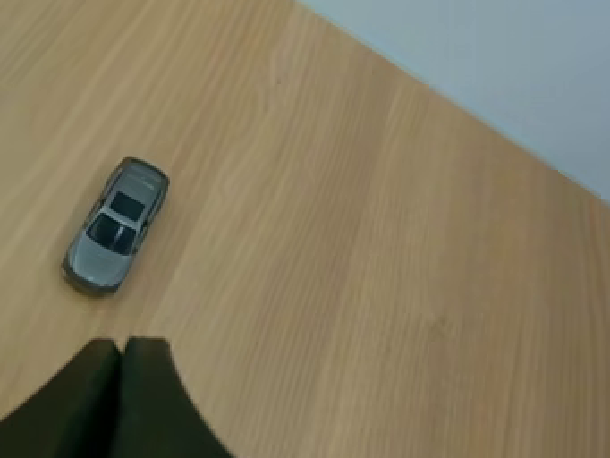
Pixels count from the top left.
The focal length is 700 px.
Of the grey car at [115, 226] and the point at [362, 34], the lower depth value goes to the grey car at [115, 226].
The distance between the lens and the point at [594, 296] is 0.47 m.
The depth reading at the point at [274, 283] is 0.34 m.
